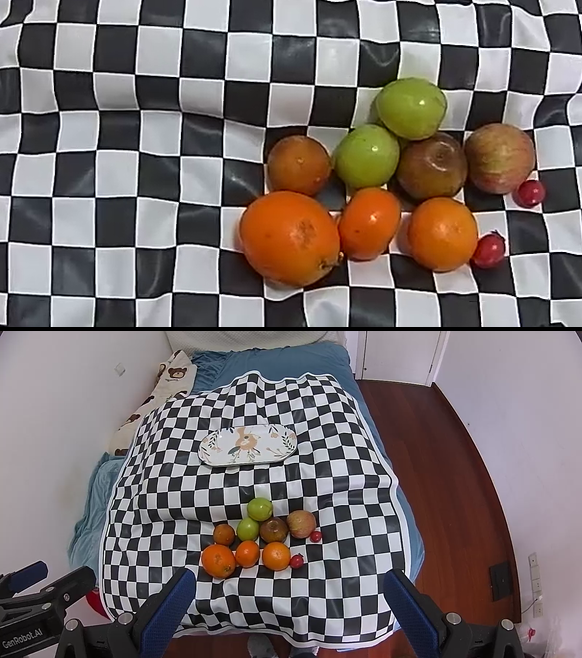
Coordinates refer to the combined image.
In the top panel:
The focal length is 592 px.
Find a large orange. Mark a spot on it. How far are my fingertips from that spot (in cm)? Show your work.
Where the fingertips would meet: at (270, 306), depth ≈ 13.1 cm
Large orange: at (289, 238), depth ≈ 46.3 cm
Ahead = object depth - fingertip depth = 46.3 - 13.1 = 33.2 cm
Right of the fingertips ≈ 1.5 cm
Down from the fingertips ≈ 3.3 cm
Distance = √(ahead² + right² + down²) = √(33.2² + 1.5² + 3.3²) = 33.4 cm
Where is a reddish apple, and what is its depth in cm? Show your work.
Pixel: (501, 158)
Edge pixels: (497, 123), (503, 194)
Apparent span = √((503 - 497)² + (194 - 123)²) = 71 px
Real span ≈ 6.5 cm
Distance from the camera = focal length · real span / apparent span = 592 · 6.5 / 71 = 54.2 cm
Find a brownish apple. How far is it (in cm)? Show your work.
Pixel: (431, 167)
Edge pixels: (426, 139), (434, 197)
Apparent span = √((434 - 426)² + (197 - 139)²) = 59 px
Real span ≈ 5.2 cm
Distance from the camera = focal length · real span / apparent span = 592 · 5.2 / 59 = 52.2 cm
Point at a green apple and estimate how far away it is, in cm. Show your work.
Pixel: (366, 156)
Edge pixels: (333, 164), (399, 150)
Apparent span = √((399 - 333)² + (164 - 150)²) = 67 px
Real span ≈ 5.9 cm
Distance from the camera = focal length · real span / apparent span = 592 · 5.9 / 67 = 52.1 cm
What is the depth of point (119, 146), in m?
0.523
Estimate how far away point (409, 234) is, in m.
0.500
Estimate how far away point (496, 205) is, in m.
0.527
